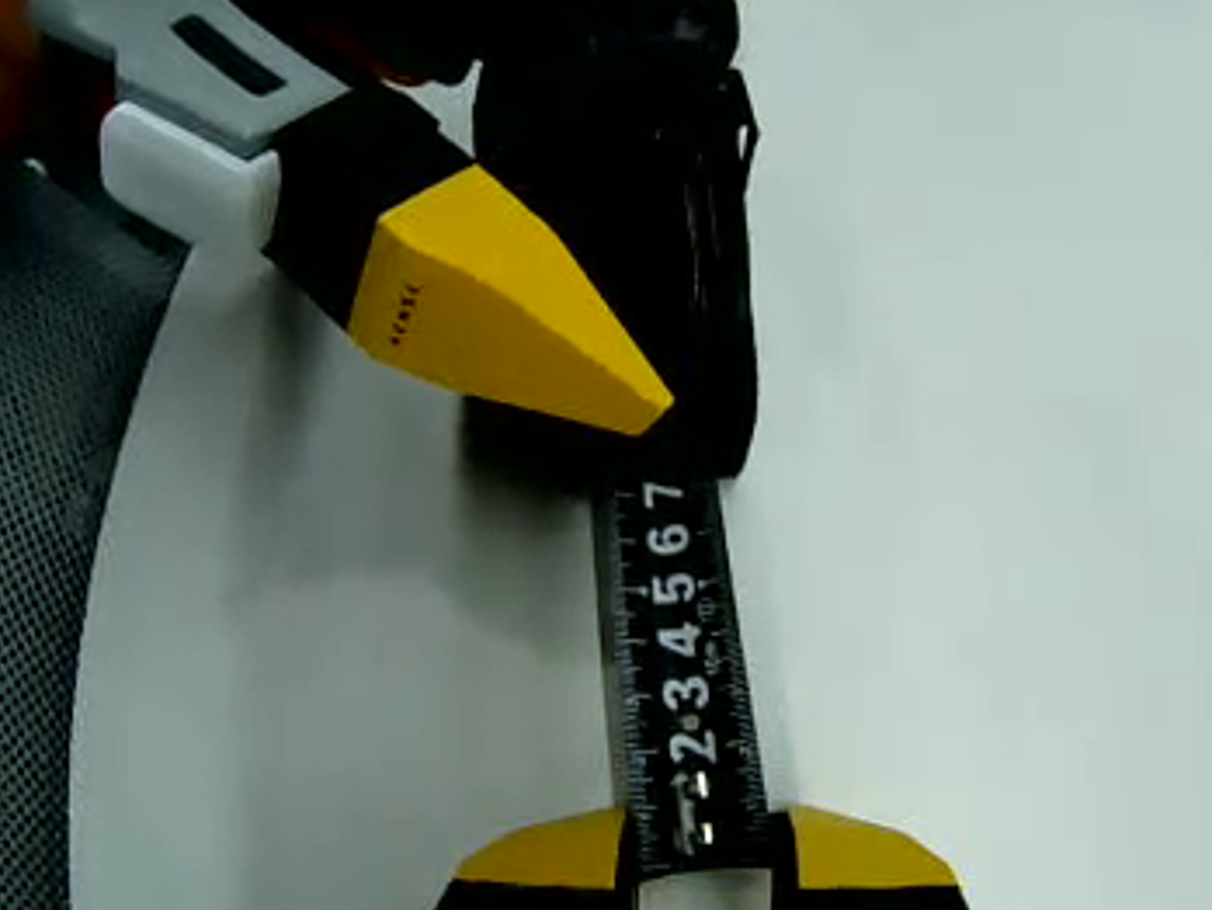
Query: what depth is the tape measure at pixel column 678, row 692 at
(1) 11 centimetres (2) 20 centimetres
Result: 1
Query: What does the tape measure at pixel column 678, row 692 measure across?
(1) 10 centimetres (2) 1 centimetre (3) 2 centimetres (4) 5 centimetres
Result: 3
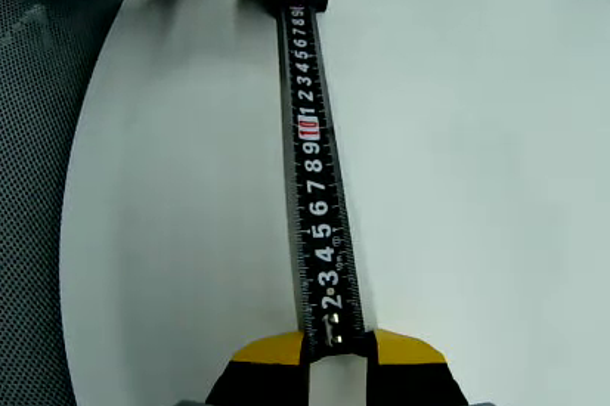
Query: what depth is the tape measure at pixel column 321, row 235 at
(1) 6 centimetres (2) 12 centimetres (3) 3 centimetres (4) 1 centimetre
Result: 2
